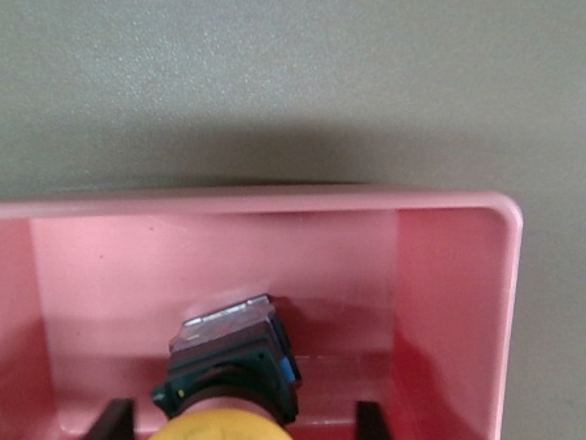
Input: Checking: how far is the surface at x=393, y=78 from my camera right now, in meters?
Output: About 0.171 m.
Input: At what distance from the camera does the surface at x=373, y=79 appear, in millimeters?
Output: About 171 mm.
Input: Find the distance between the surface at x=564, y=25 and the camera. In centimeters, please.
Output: About 17.2 cm.
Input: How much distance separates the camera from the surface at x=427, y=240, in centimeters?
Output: About 15.6 cm.
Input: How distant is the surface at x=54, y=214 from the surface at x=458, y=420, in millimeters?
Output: About 115 mm.
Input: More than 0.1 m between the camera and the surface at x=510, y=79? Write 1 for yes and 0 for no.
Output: 1
